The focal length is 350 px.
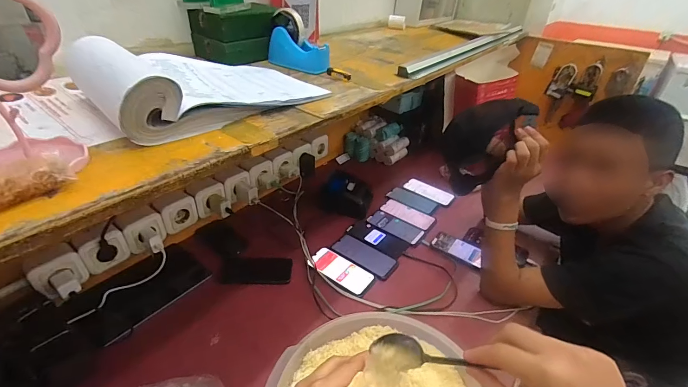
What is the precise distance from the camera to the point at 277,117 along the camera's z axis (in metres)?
0.540

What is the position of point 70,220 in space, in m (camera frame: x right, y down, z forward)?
(-0.250, 0.025, 0.315)

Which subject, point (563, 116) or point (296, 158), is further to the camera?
point (563, 116)

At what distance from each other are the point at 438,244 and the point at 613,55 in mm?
1039

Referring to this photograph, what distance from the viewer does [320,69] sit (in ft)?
2.405

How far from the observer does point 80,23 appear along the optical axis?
603 millimetres

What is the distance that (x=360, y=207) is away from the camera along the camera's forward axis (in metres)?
1.014

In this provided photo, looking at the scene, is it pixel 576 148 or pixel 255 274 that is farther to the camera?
pixel 255 274

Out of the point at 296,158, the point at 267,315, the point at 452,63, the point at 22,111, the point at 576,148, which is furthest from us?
the point at 296,158

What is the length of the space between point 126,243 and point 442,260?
0.735 meters

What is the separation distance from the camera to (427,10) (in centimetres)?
140.0

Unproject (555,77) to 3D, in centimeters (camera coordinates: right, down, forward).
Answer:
(83.9, -45.8, 136.6)

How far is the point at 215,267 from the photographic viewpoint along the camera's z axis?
2.599ft

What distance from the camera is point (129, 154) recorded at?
1.341ft

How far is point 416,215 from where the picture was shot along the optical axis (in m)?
1.039

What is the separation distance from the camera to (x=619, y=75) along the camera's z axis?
1270mm

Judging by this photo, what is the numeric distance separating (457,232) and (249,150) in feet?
2.447

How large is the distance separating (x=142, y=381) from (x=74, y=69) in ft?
1.816

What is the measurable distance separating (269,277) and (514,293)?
1.769ft

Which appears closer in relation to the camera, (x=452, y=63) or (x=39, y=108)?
(x=39, y=108)

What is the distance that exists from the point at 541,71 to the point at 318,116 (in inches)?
49.09

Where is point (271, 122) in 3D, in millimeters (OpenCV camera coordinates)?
(-110, -107, 521)

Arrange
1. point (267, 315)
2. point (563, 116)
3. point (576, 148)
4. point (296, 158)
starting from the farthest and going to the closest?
point (563, 116) > point (296, 158) > point (267, 315) > point (576, 148)
